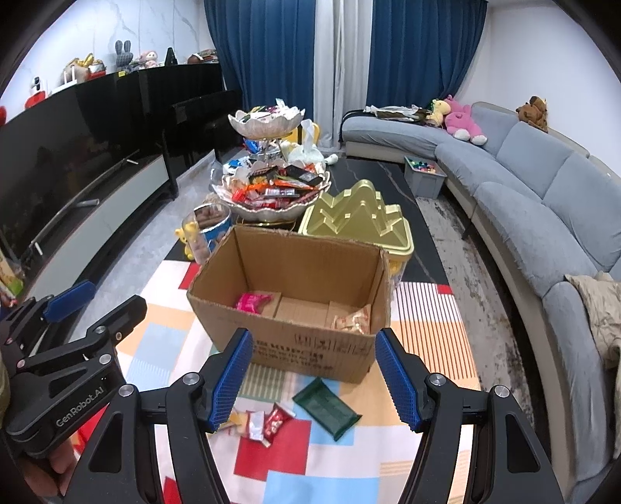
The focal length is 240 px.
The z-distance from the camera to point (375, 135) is 157 centimeters.
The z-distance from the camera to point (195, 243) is 40 centimeters.
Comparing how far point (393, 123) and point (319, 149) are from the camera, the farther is point (319, 149).
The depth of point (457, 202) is 150 centimeters.
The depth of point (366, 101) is 205 centimeters.
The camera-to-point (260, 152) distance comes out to 84 centimeters.
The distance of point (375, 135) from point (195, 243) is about 166 centimeters.
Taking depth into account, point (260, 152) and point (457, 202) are 144 centimeters apart.
